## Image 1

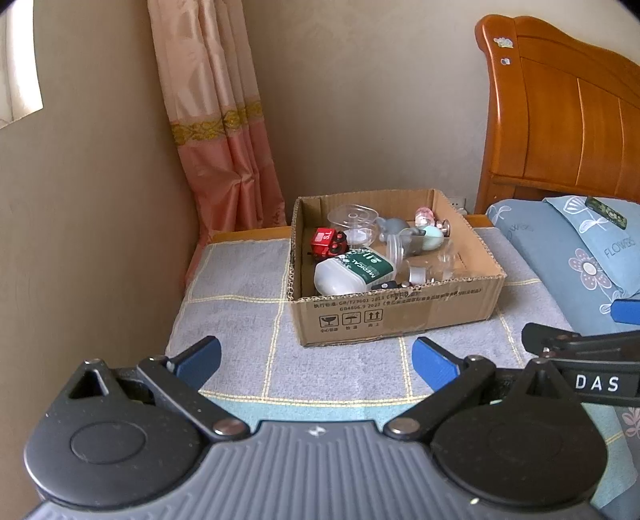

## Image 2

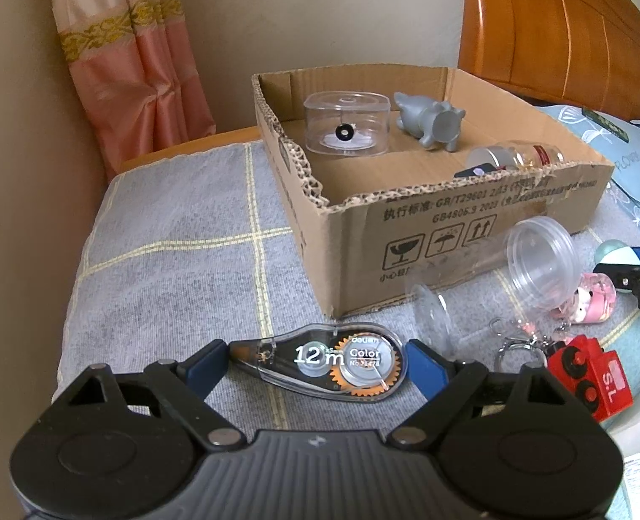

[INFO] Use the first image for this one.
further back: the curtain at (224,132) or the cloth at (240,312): the curtain
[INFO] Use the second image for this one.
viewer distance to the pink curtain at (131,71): 36.8 cm
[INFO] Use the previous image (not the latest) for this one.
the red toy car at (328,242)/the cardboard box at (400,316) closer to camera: the cardboard box
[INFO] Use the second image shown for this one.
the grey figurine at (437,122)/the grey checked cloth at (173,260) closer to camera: the grey checked cloth
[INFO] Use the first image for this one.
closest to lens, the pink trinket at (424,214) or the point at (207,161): the pink trinket at (424,214)
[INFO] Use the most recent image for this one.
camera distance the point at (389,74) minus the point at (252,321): 13.3 cm
